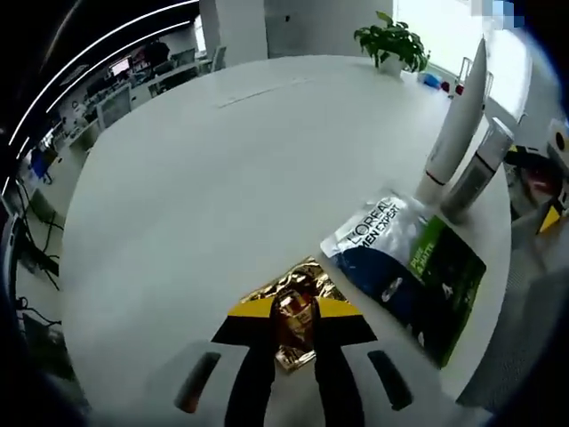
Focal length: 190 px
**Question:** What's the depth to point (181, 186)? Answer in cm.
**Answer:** Maybe 20.0 cm.

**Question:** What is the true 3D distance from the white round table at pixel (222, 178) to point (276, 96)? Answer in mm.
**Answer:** It's about 266 mm.

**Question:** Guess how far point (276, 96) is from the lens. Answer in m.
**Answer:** Depth: 0.353 m.

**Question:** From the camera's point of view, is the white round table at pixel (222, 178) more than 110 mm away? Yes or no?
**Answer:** yes

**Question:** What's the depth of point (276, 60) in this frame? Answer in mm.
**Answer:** Roughly 755 mm from the viewpoint.

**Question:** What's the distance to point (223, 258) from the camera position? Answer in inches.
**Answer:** 5.8 in from the camera.

